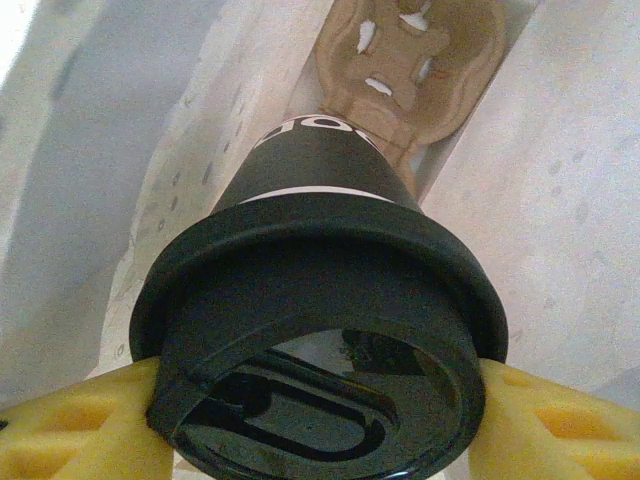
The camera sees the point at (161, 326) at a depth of 9 cm.
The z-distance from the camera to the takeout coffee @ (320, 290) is 7 cm.
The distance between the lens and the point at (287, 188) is 9 cm.
